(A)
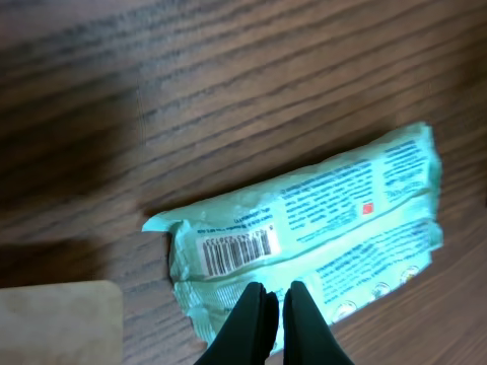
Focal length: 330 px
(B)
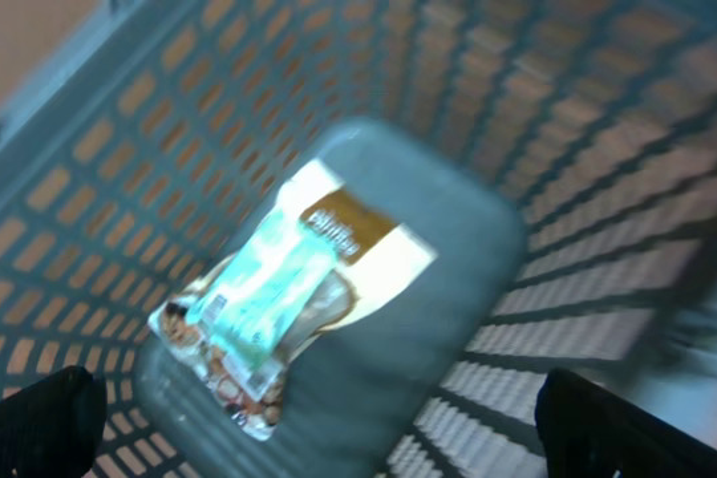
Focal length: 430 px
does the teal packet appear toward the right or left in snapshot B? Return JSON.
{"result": "left"}
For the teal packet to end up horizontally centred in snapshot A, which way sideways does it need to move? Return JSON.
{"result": "left"}
